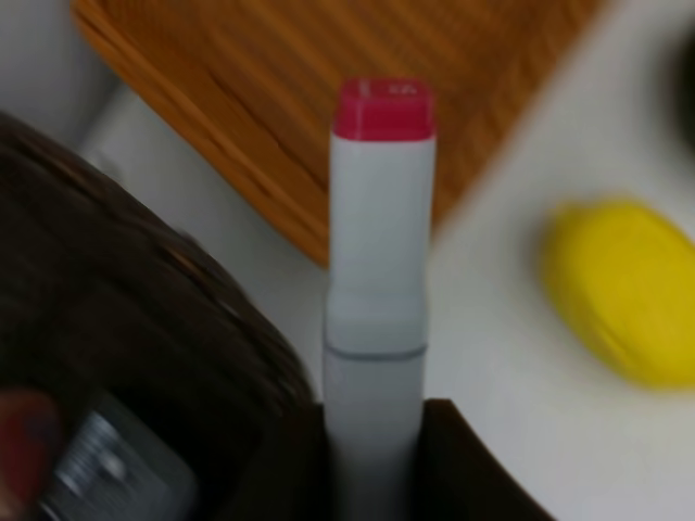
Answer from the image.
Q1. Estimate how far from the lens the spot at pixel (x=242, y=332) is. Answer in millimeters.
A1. 232mm

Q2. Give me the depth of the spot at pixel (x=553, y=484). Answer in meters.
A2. 0.302m

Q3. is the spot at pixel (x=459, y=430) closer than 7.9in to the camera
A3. Yep

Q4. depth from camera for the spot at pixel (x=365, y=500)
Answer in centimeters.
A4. 10.1cm

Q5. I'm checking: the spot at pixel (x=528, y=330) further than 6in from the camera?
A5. Yep

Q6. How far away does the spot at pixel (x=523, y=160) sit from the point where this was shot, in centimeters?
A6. 31.1cm

